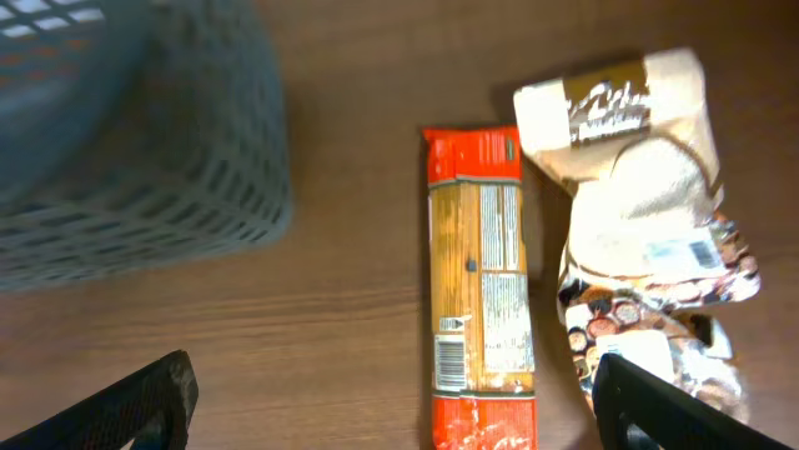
For the next grasp on the long spaghetti pack at pixel (483, 376), shift left or shift right?

Right

How much should the hand move up or down, in its own frame, to line up with the long spaghetti pack at pixel (483, 376) (metres)? A rough figure will do.

Down by 0.17 m

0.1 m forward along the gripper axis — would that still leave it short of the long spaghetti pack at pixel (483, 376)? Answer yes or no.

Yes

